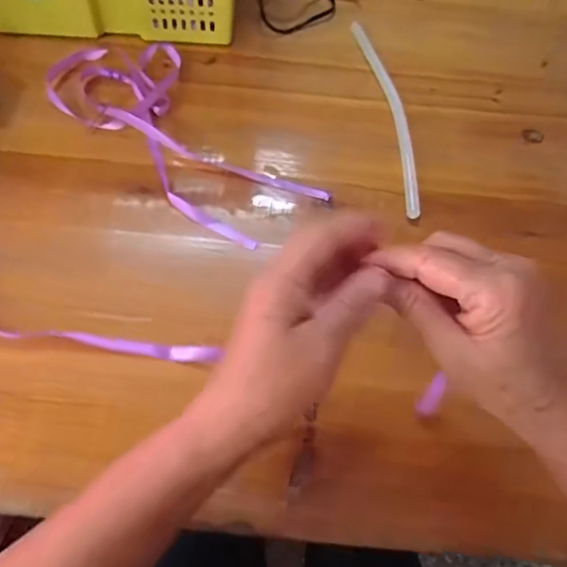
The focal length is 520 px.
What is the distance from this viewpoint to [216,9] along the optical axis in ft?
1.862

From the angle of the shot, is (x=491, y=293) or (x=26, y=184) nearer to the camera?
(x=491, y=293)

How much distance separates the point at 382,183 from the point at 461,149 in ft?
0.343

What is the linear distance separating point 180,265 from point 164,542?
0.743ft

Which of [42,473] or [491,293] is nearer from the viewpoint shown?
[491,293]

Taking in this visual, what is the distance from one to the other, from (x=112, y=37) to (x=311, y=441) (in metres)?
0.512

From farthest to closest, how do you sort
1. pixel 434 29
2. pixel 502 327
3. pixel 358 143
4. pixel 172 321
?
pixel 434 29
pixel 358 143
pixel 172 321
pixel 502 327

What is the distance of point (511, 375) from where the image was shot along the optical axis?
9.95 inches

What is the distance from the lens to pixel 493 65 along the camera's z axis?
2.012 feet

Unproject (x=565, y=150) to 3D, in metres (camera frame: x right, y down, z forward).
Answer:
(0.292, -0.138, 0.533)

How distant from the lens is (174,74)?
1.854ft

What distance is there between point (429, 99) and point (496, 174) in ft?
0.388

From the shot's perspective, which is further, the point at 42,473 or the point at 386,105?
the point at 386,105

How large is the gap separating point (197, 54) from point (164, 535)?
51.0 centimetres

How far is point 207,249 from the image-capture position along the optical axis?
44.2 cm

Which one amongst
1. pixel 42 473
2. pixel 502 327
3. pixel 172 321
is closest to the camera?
pixel 502 327

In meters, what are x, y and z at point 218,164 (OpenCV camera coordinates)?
(-0.063, -0.116, 0.499)

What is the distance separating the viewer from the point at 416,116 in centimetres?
54.6

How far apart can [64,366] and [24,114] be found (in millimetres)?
293

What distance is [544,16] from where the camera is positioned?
2.197 feet

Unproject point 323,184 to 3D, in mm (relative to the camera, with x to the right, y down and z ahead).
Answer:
(37, -94, 486)

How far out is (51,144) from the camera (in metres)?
0.500

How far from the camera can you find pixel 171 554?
1.754 ft
